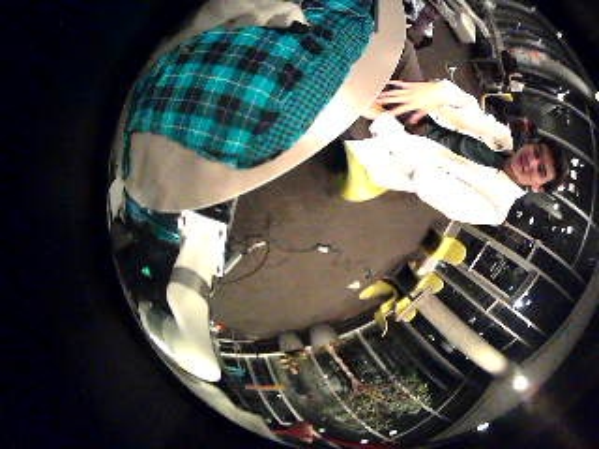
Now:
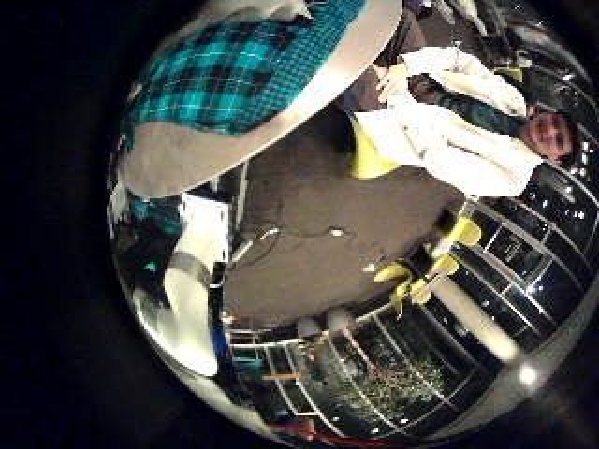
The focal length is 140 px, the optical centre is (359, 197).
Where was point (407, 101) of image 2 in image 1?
[398, 133]
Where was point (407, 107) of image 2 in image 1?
[397, 138]
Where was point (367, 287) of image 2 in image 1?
[352, 304]
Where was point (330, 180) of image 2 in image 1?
[318, 198]
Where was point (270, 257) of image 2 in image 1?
[256, 270]
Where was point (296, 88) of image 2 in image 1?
[301, 130]
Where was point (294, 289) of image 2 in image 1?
[278, 303]
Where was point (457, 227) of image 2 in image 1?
[442, 246]
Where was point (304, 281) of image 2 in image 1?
[288, 296]
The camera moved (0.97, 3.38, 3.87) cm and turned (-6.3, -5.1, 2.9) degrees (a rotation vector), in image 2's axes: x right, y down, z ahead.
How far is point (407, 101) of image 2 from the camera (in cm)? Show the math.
Match in image 1: (398, 133)
Lens distortion: too large to triangulate
Depth by eye ≈ 38.5 cm
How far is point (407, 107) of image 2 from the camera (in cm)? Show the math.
Match in image 1: (397, 138)
Lens distortion: too large to triangulate
Depth by eye ≈ 39.1 cm
